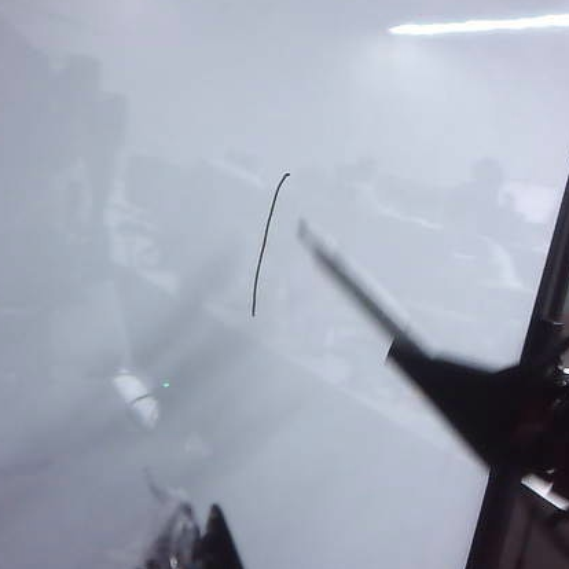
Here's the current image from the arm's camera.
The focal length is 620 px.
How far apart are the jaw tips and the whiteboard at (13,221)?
about 272mm
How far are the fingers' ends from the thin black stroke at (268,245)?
about 340mm
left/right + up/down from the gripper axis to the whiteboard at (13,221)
left 122mm; down 54mm
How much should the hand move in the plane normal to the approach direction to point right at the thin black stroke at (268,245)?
right 14mm; down 108mm
